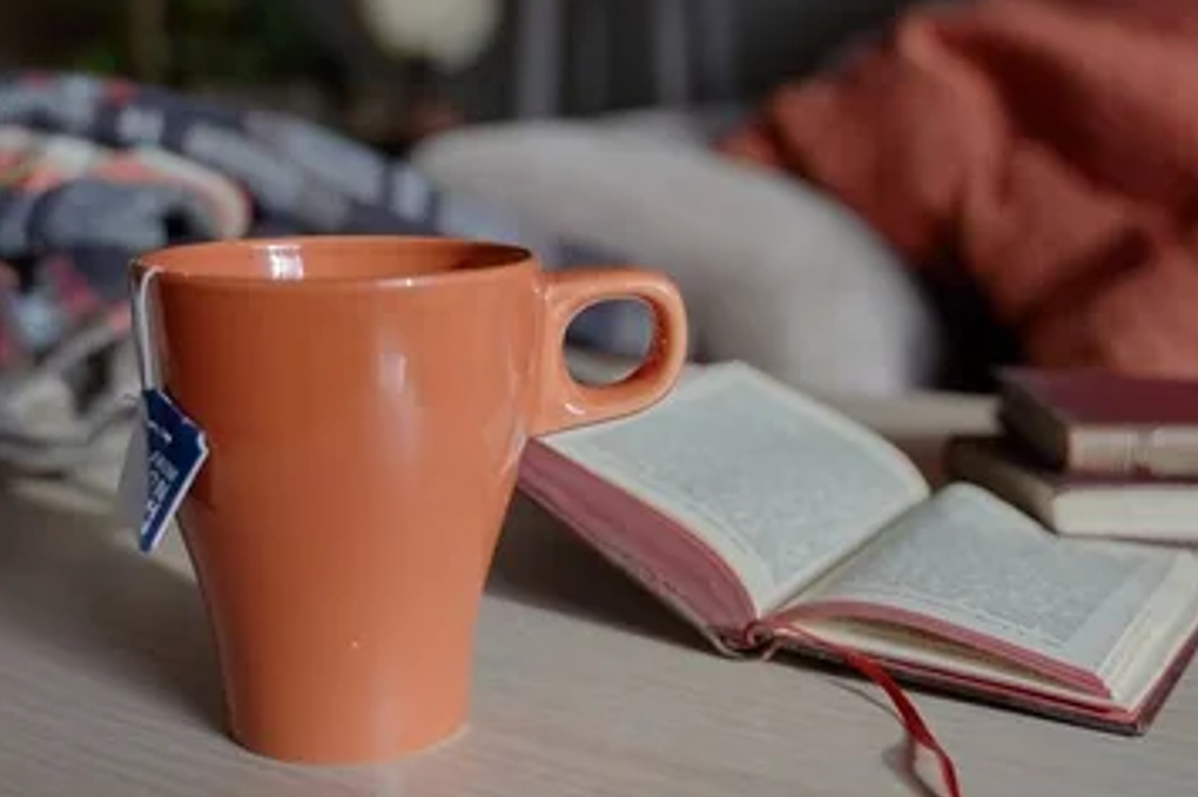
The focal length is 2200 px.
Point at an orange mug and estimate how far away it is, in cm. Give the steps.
Position in the image: (368, 465)
Edge pixels: (280, 754), (435, 243)
Size in the image = √((435 - 280)² + (754 - 243)²) = 534 px
Physical size ≈ 10.7 cm
Distance = focal length · physical size / size in the image = 2200 · 10.7 / 534 = 44.1 cm
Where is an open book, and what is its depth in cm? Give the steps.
Position in the image: (873, 553)
Edge pixels: (530, 445), (1189, 654)
Size in the image = √((1189 - 530)² + (654 - 445)²) = 691 px
Physical size ≈ 16.9 cm
Distance = focal length · physical size / size in the image = 2200 · 16.9 / 691 = 53.8 cm
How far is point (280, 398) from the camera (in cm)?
43.1
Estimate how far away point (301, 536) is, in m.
0.437
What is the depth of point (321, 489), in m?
0.434
